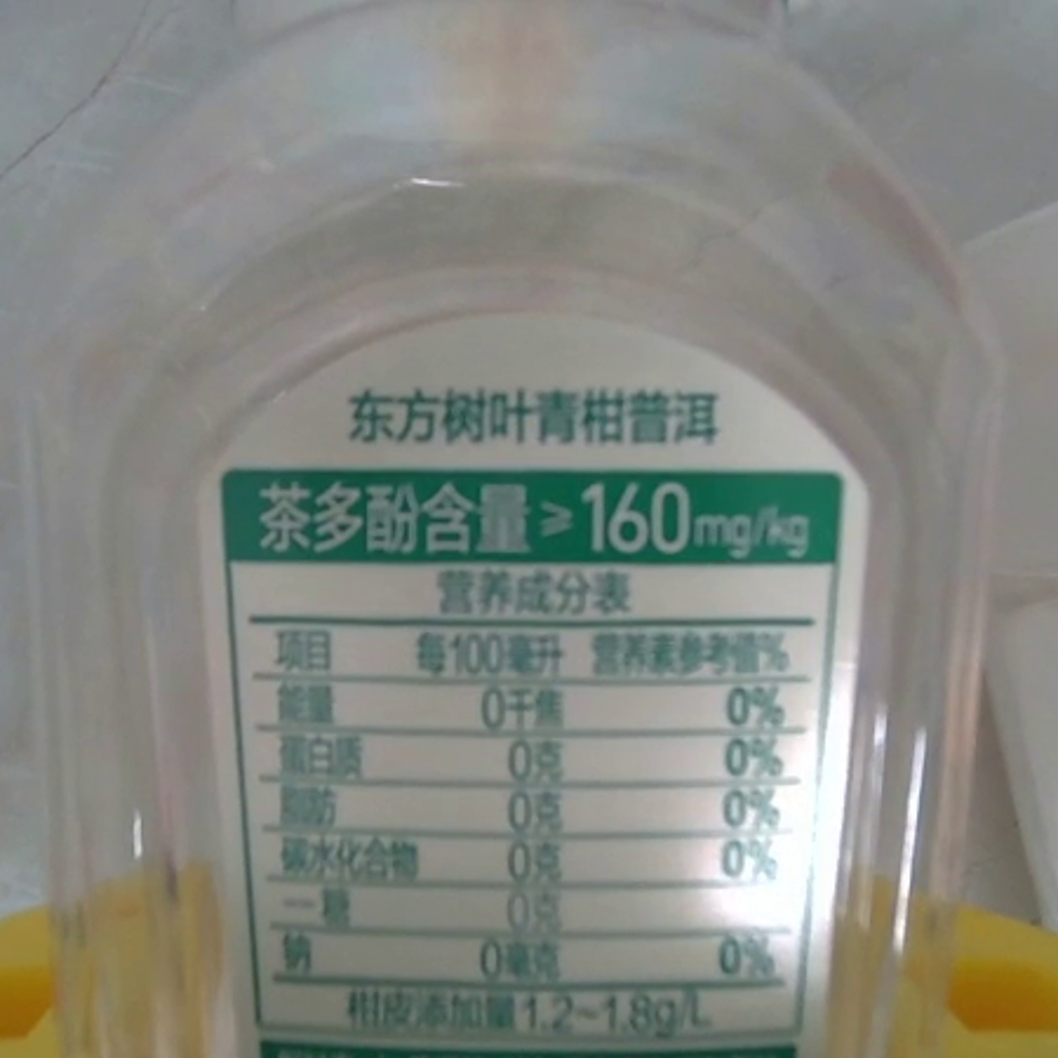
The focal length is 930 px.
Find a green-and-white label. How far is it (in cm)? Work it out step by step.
Pixel: (539, 588)
Endpoints: (222, 719), (845, 719)
Size in pixels = 845 - 222 = 623 px
Physical size: about 3.5 cm
Distance from the camera = focal length * physical size / size in pixels = 930 * 3.5 / 623 = 5.2 cm
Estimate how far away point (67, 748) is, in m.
0.124
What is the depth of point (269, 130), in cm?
12.0
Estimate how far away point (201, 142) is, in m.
0.120
